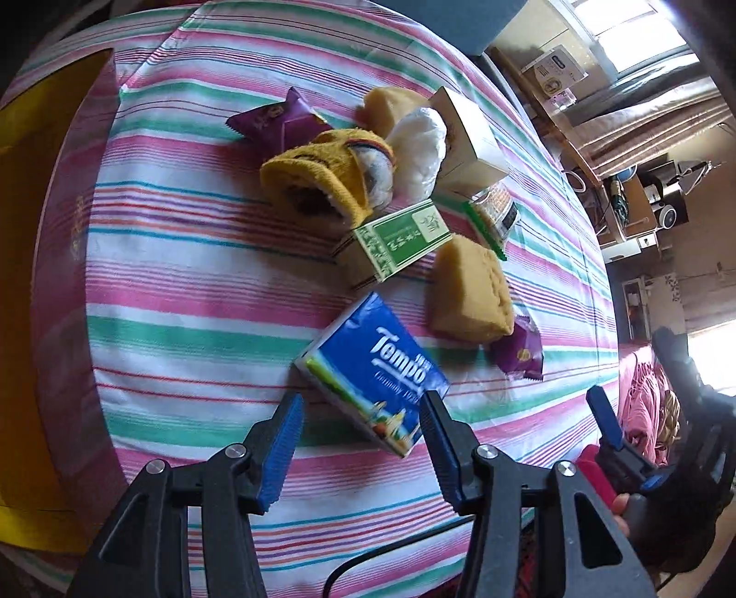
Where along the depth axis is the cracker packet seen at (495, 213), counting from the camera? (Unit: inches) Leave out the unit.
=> 8.4
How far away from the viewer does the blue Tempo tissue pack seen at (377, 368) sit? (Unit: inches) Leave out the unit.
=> 5.2
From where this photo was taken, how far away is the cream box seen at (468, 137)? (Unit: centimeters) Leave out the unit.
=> 18.4
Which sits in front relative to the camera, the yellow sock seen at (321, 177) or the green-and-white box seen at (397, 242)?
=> yellow sock
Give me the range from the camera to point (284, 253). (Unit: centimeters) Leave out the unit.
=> 14.9
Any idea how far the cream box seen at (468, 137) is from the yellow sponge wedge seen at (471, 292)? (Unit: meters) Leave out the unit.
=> 0.135
